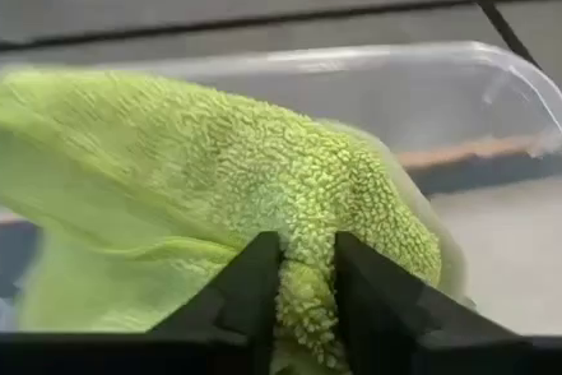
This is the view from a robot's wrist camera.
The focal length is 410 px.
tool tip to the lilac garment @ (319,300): No lilac garment visible
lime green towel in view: True
